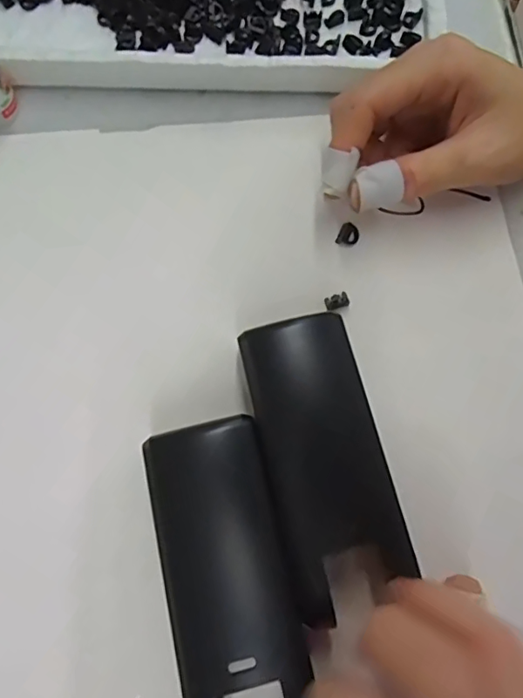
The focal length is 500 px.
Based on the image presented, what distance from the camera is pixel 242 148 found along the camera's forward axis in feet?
0.835

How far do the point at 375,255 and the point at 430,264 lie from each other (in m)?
0.027

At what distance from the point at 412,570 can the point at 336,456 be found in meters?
0.044

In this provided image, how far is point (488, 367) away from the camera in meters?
0.222

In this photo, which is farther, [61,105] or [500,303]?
[61,105]

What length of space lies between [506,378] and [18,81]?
284 mm

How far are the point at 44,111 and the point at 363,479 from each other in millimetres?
245

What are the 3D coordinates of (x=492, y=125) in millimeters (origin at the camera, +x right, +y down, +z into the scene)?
(93, -90, 193)

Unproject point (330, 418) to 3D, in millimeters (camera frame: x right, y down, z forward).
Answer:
(27, 25, 193)

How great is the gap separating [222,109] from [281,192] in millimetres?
56

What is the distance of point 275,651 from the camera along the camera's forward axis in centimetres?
17.1

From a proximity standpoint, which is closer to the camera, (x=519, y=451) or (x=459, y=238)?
(x=519, y=451)

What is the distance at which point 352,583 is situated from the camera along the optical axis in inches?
7.87

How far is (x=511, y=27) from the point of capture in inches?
10.83

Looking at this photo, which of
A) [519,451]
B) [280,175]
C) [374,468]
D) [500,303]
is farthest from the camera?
[280,175]

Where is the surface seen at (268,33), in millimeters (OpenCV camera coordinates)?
(4, -165, 246)

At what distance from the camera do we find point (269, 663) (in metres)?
0.170

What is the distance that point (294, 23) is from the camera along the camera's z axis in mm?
252

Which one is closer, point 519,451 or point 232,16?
point 519,451

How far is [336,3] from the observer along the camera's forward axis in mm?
257

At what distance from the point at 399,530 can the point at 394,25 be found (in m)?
0.247

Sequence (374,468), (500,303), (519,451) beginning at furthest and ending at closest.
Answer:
(500,303)
(519,451)
(374,468)

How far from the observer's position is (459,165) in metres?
0.198
